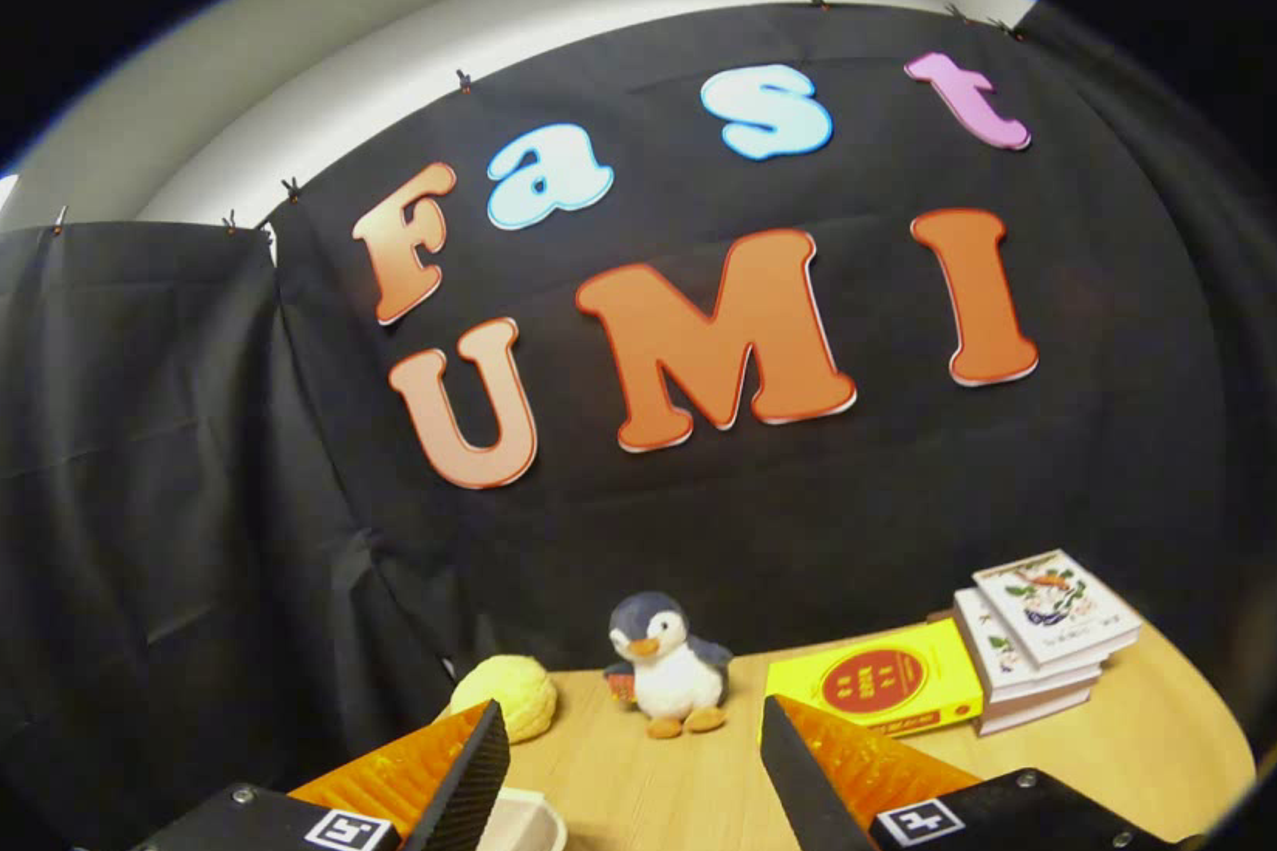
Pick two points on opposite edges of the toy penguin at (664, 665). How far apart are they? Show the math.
Real span ≈ 13.8 cm
Edge pixels: (622, 661), (727, 671)
Span in pixels = √((727 - 622)² + (671 - 661)²) = 105 px
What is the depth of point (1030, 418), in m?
0.565
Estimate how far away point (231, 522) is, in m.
0.770
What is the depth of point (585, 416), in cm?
79.9
